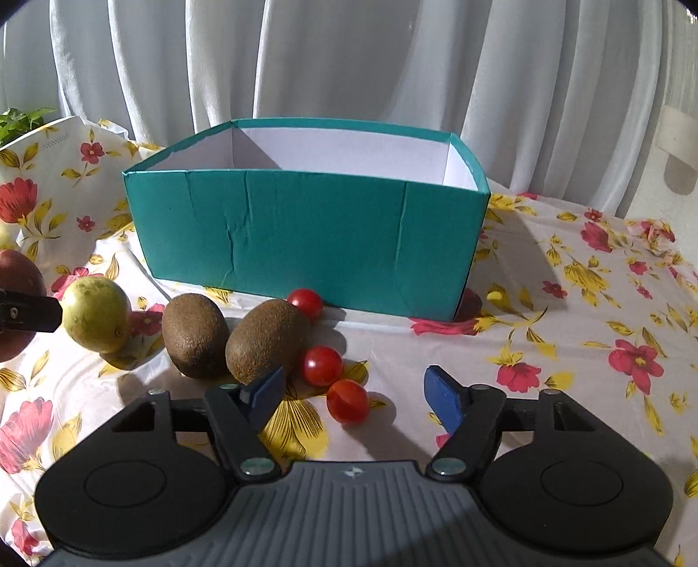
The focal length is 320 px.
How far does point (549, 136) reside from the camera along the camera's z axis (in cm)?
44.9

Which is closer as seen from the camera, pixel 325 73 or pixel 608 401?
pixel 608 401

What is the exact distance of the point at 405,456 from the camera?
167 mm

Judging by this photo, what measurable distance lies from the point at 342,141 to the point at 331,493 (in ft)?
1.274

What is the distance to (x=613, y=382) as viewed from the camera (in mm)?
203

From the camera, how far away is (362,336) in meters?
0.237

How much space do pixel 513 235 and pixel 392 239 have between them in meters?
0.249

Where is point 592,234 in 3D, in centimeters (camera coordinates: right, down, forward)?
(38.3, -9.5, 41.2)

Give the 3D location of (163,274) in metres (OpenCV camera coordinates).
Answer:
(-0.180, -0.019, 0.272)

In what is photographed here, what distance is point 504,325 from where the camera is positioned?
0.830 feet

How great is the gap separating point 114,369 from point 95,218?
28.8cm

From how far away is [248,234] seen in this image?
22.8 cm

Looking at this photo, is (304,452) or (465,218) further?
(465,218)

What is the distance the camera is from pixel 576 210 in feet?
1.558

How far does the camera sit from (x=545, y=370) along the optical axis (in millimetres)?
216

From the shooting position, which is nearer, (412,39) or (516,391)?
(516,391)

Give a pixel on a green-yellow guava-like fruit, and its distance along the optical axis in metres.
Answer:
[96,314], 0.175 metres

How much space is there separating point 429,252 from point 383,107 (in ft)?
1.214
